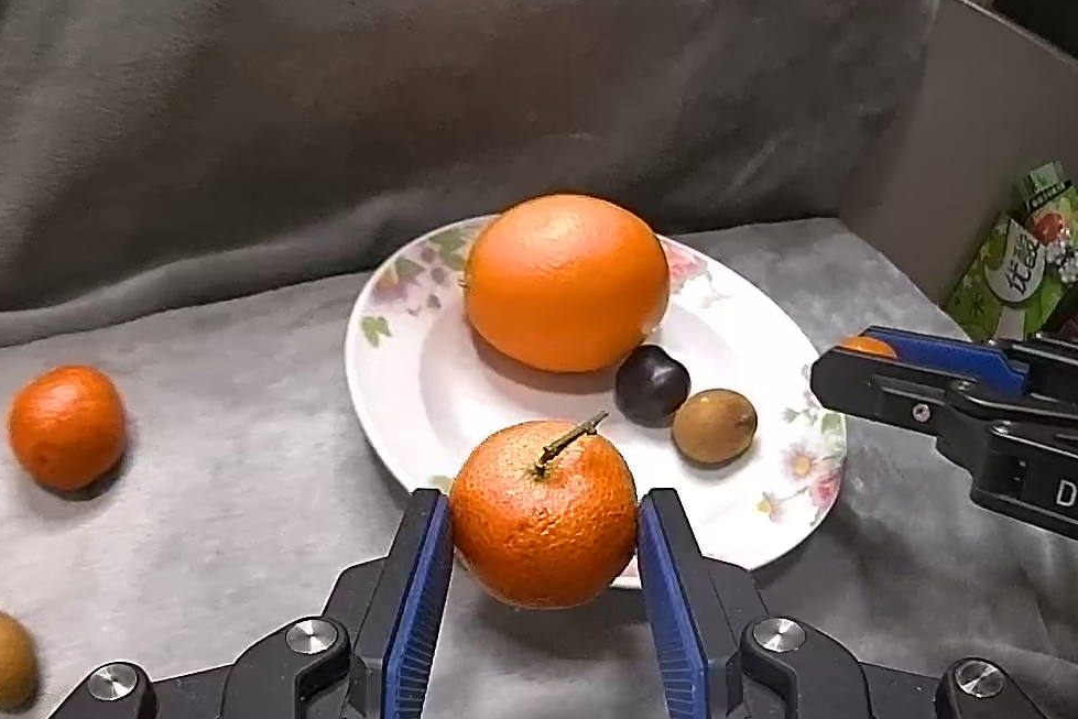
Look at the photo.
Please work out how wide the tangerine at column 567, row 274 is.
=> 72 millimetres
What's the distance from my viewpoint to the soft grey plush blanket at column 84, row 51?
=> 170 millimetres
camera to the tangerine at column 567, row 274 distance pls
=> 223 millimetres
